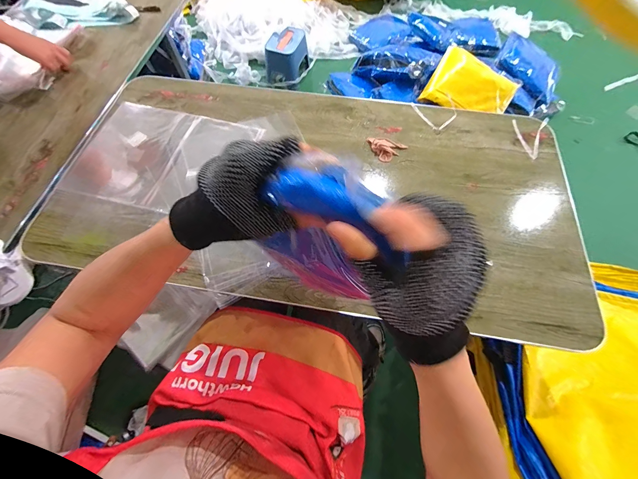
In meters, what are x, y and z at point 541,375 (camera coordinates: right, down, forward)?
(0.537, 0.329, 0.661)

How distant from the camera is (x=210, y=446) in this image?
26.6 centimetres

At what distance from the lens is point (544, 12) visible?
73.23 inches

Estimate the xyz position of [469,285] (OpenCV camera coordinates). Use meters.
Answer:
(0.093, 0.029, 0.169)

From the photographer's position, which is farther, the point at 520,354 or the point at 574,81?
the point at 574,81

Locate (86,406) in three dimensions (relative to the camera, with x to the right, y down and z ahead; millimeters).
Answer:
(-704, 506, 829)

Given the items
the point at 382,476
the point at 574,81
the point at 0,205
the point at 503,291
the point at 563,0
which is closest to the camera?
the point at 503,291

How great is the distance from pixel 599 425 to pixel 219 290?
2.720 ft

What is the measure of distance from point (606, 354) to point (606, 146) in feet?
3.998

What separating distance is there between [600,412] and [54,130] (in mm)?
1480

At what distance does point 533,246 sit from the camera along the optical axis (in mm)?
586

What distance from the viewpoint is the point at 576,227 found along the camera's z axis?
61.5cm

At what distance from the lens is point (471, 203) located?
628 mm

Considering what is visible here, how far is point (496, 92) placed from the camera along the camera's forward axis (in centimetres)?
109.0

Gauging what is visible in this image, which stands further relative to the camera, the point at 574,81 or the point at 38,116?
the point at 574,81

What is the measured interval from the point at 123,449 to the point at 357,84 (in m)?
1.450

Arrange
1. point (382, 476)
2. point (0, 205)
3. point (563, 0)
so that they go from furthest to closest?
point (563, 0) > point (382, 476) > point (0, 205)

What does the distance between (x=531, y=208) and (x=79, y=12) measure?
1.542 metres

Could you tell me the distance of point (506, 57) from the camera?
128.3 centimetres

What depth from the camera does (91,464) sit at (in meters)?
0.217

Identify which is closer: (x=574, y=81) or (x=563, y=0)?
(x=574, y=81)

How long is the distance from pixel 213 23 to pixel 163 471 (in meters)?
2.071

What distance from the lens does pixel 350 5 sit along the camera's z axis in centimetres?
178.9
